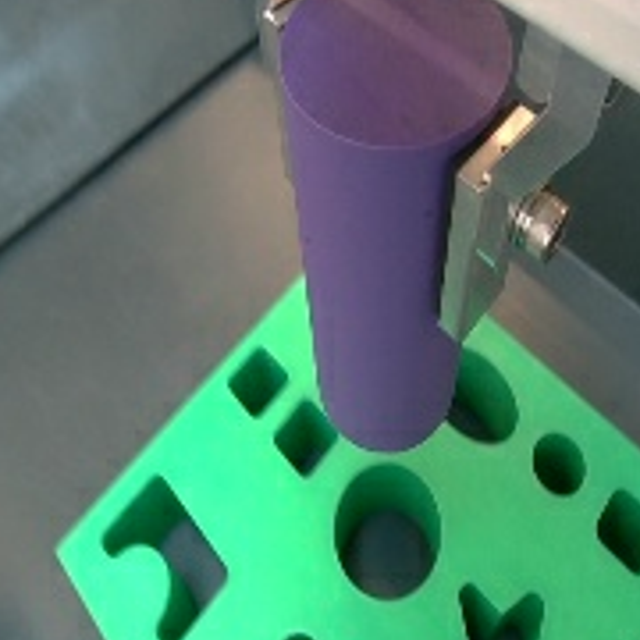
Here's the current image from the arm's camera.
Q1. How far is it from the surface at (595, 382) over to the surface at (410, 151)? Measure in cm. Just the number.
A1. 29.0

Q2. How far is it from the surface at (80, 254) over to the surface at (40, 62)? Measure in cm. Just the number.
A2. 12.4

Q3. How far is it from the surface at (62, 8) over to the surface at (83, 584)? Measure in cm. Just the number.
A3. 35.7

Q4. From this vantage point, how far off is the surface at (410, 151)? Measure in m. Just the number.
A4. 0.107

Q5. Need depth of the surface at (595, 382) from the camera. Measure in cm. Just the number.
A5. 34.4

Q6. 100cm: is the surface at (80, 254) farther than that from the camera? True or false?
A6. false

